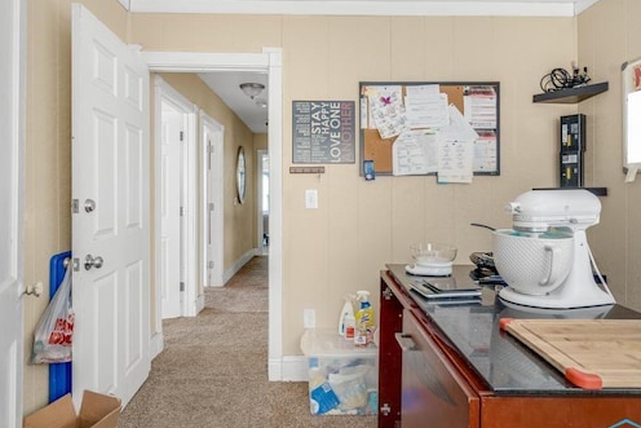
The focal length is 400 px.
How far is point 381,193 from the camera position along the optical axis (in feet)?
8.48

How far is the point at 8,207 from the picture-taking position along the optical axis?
124 centimetres

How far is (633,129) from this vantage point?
6.77ft

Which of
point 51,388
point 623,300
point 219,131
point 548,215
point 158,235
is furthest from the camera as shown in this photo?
point 219,131

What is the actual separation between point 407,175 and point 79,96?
184 cm

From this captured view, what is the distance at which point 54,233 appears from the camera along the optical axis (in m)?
1.86

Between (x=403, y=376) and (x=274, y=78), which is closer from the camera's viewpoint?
(x=403, y=376)

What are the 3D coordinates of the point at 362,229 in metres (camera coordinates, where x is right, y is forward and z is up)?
(0.27, 2.60, -0.10)

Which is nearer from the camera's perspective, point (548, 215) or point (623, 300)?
point (548, 215)

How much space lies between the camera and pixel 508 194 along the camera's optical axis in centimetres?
260

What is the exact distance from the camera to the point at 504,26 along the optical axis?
100 inches

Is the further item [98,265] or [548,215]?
[98,265]

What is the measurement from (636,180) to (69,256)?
2.91 metres

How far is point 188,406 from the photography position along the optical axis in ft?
7.43

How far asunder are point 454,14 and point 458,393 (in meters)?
2.48

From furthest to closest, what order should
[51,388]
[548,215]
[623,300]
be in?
[623,300], [51,388], [548,215]

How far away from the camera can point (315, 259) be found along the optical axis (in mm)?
2610

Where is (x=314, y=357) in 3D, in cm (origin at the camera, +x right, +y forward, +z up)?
(-3, 227, -81)

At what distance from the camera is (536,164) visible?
259 cm

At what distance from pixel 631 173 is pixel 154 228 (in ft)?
9.68

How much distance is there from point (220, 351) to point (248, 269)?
3.38 metres

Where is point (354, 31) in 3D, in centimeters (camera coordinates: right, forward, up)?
(22, 254, 118)

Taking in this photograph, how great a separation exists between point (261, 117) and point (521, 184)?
4.39 metres
